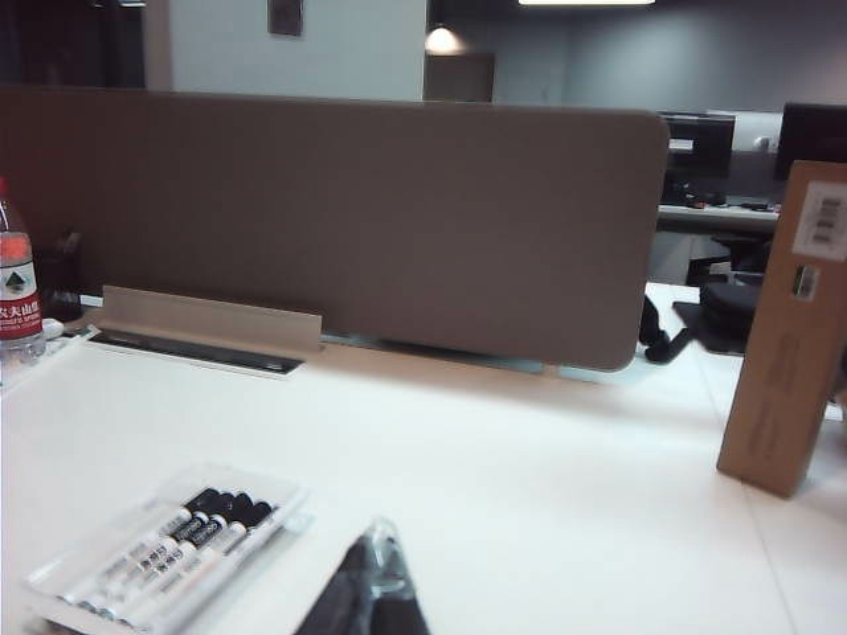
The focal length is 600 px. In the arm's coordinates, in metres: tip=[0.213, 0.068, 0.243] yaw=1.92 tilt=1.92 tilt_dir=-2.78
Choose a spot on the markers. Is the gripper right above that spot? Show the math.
Markers: pixel (172, 550)
Spot straight below the gripper: below the picture
Gap right in the picture ≈ -0.158 m
Gap up in the picture ≈ 0.278 m
Picture right, in the arm's axes = (cos(yaw), sin(yaw)) = (cos(1.92), sin(1.92)) = (-0.342, 0.940)
Picture up, in the arm's axes = (-sin(yaw), cos(yaw)) = (-0.940, -0.342)
Move = gap right * picture right + gap up * picture up = -0.158 * (-0.342, 0.940) + 0.278 * (-0.940, -0.342) = (-0.207, -0.244) m
Goal = tip + move = (0.213, 0.068) + (-0.207, -0.244) = (0.006, -0.176) m
Distance to move = sqrt((-0.207)^2 + (-0.244)^2) = 0.320 m
Lined up (within 0.02 m)? 0.320 >= 0.02, so no
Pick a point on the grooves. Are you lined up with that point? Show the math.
Grooves: pixel (91, 574)
Spot straight below the gripper: below the picture
Gap right in the picture ≈ -0.199 m
Gap up in the picture ≈ 0.251 m
Picture right, in the arm's axes = (cos(yaw), sin(yaw)) = (cos(1.92), sin(1.92)) = (-0.342, 0.940)
Picture up, in the arm's axes = (-sin(yaw), cos(yaw)) = (-0.940, -0.342)
Move = gap right * picture right + gap up * picture up = -0.199 * (-0.342, 0.940) + 0.251 * (-0.940, -0.342) = (-0.168, -0.273) m
Goal = tip + move = (0.213, 0.068) + (-0.168, -0.273) = (0.045, -0.205) m
Distance to move = sqrt((-0.168)^2 + (-0.273)^2) = 0.321 m
Lined up (within 0.02 m)? 0.321 >= 0.02, so no
